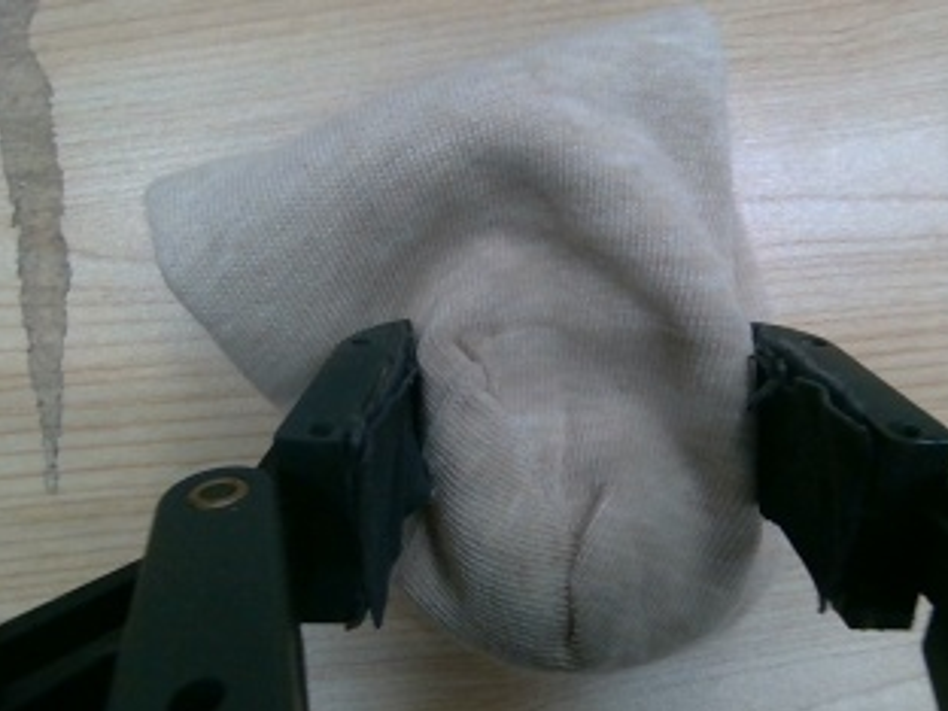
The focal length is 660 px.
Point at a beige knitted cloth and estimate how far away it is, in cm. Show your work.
Location: (502, 208)
Opposite edges: (420, 85), (578, 665)
Span in pixels = √((578 − 420)² + (665 − 85)²) = 601 px
True span ≈ 8.4 cm
Distance = focal length × true span ÷ span in pixels = 660 × 8.4 ÷ 601 = 9.2 cm
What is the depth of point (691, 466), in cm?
9.5
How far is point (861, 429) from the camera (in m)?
0.07
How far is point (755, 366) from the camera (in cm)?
9.2
